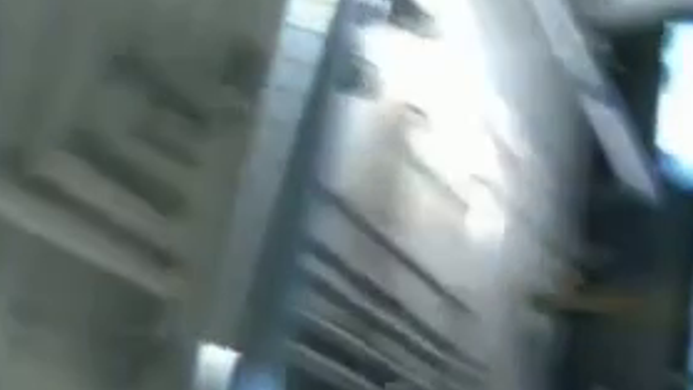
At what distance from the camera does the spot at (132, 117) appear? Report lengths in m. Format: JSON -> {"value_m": 2.230}
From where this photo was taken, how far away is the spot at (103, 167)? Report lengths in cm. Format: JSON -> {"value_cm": 214.8}
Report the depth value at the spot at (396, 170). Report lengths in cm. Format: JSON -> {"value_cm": 310.9}
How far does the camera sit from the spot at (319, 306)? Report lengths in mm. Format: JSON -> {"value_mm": 2814}
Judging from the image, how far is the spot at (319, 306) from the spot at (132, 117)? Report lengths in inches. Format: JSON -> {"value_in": 38.0}
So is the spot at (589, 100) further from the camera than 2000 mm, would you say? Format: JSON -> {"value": true}
